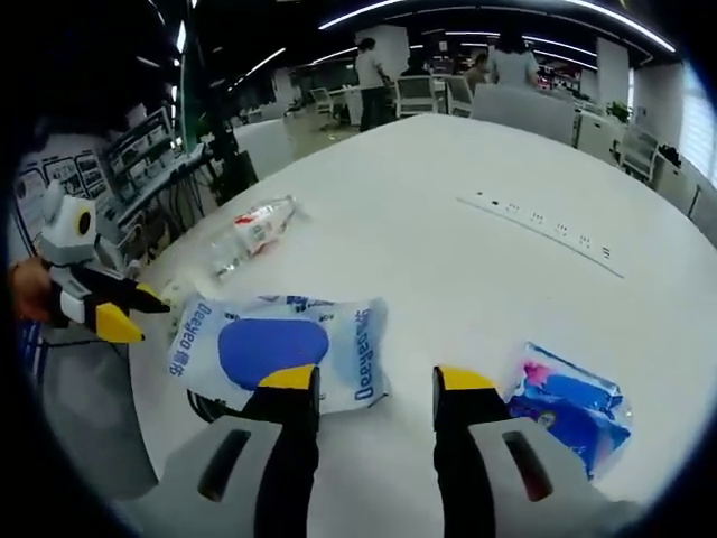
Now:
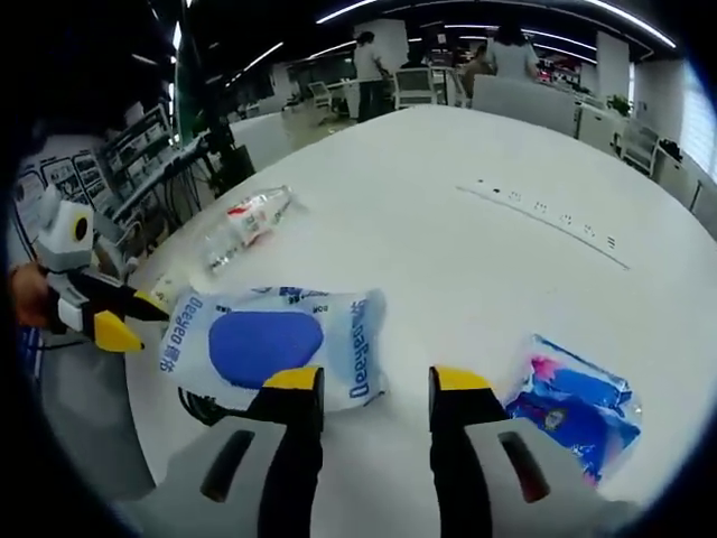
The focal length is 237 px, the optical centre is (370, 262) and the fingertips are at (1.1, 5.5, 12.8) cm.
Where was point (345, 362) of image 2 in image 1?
[350, 367]
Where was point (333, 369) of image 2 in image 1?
[337, 373]
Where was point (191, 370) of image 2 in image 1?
[200, 374]
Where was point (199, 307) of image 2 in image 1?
[208, 314]
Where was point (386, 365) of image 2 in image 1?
[388, 369]
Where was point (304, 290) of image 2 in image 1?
[310, 300]
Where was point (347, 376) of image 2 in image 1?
[352, 379]
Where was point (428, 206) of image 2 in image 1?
[429, 218]
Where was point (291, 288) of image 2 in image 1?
[298, 297]
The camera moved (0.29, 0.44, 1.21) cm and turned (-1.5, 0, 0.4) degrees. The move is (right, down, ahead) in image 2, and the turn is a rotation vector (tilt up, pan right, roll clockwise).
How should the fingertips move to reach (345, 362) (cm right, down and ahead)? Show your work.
Match in image 1: (350, 367)
Lens distortion: small
Corrected for the turn = (350, 367) rotated by (1.5, 0, -0.4) degrees = (351, 360)
Shift in x = 351 - 345 = 6 px, too small to triangulate
Estimated depth ≈ 15.7 cm
Right of the camera ≈ -1.8 cm
Down from the camera ≈ 7.1 cm
Offset = (right, down, depth) - fingertips = (-1.8, 7.1, 15.7) - (1.1, 5.5, 12.8) = (-2.9, 1.6, 2.9) cm
Would the fingertips close on that exact spot? no
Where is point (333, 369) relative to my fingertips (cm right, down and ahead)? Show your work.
Match in image 1: (337, 373)
Lens distortion: small
Corrected for the turn = (337, 373) rotated by (1.5, 0, -0.4) degrees = (338, 366)
Shift in x = 338 - 333 = 5 px, too small to triangulate
Estimated depth ≈ 15.4 cm
Right of the camera ≈ -2.6 cm
Down from the camera ≈ 7.6 cm
Offset = (right, down, depth) - fingertips = (-2.6, 7.6, 15.4) - (1.1, 5.5, 12.8) = (-3.7, 2.1, 2.6) cm
Would the fingertips close on that exact spot? no
